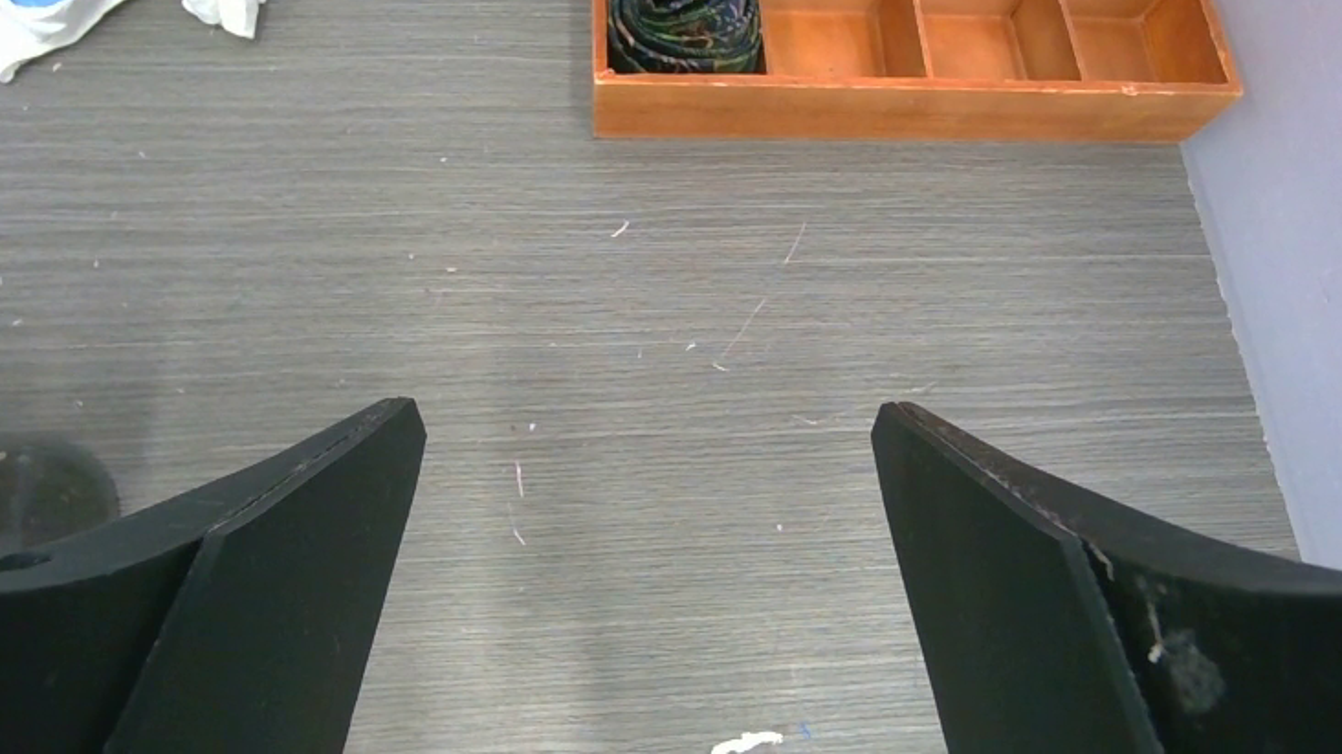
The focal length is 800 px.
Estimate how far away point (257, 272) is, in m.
0.39
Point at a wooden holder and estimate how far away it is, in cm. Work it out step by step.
Location: (1058, 43)
Edge pixels: (594, 7), (1212, 7)
Apparent span = 1212 - 594 = 618 px
Real span ~ 34.5 cm
Distance from the camera = focal length * real span / apparent span = 800 * 34.5 / 618 = 44.7 cm
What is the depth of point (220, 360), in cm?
37.5
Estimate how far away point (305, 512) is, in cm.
10.3
